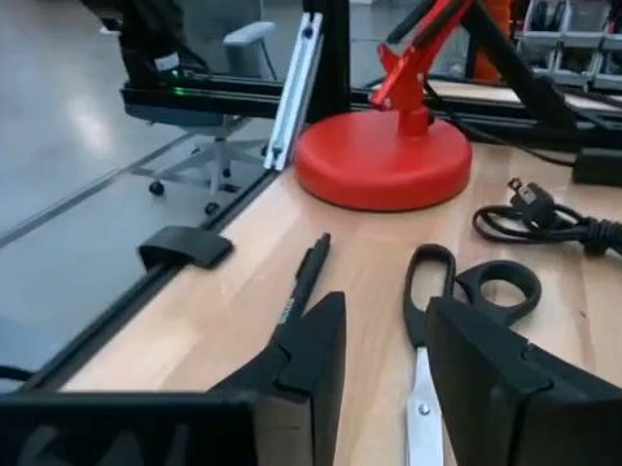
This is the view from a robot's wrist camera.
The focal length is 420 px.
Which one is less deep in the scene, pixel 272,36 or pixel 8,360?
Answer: pixel 8,360
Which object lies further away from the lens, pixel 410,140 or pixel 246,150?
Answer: pixel 246,150
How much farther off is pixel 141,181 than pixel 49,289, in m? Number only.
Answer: 0.59
